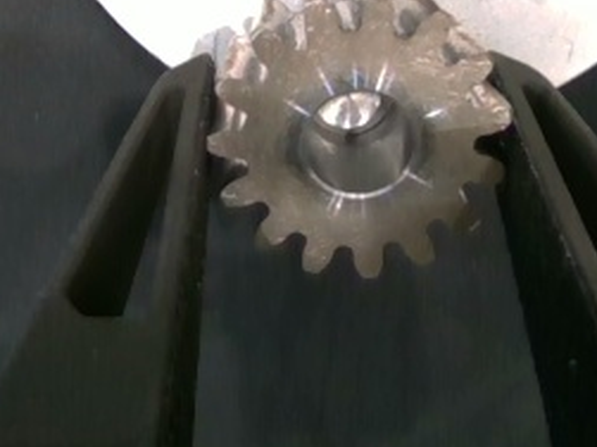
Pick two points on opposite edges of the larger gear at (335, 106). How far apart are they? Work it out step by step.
True span ~ 3.9 cm
Edge pixels: (250, 27), (458, 222)
Span in the image = sqrt((458 - 250)**2 + (222 - 27)**2) = 285 px
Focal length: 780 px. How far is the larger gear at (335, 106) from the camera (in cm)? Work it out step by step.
Depth = focal length * true span / span in the image = 780 * 3.9 / 285 = 10.7 cm
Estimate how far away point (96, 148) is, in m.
0.171
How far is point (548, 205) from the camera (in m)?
0.089
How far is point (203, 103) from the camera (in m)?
0.109
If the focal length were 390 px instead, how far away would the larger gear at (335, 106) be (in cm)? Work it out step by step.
Depth = focal length * true span / span in the image = 390 * 3.9 / 285 = 5.3 cm
